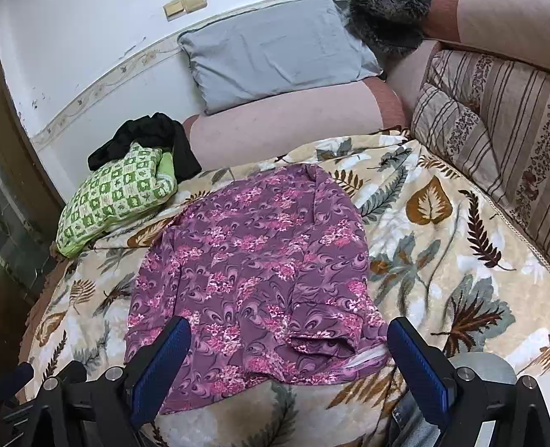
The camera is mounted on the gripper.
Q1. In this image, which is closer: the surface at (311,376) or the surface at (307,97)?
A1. Of the surface at (311,376) and the surface at (307,97), the lower depth value goes to the surface at (311,376).

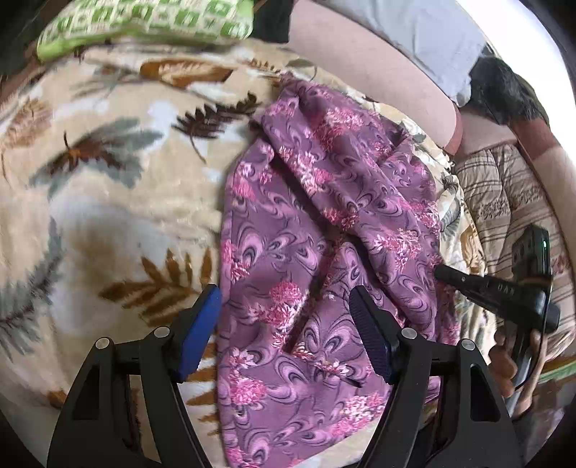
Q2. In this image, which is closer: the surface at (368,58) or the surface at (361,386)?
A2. Of the surface at (368,58) and the surface at (361,386), the lower depth value goes to the surface at (361,386).

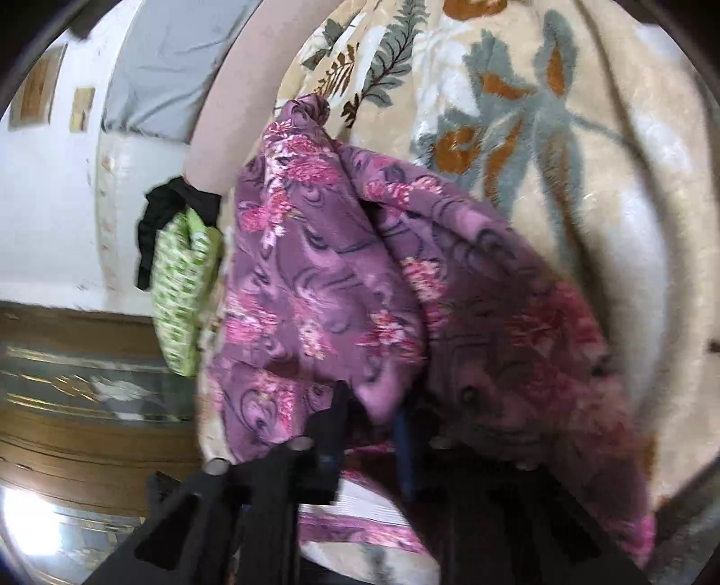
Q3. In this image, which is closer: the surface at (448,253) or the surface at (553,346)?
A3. Of the surface at (448,253) and the surface at (553,346), the lower depth value goes to the surface at (553,346).

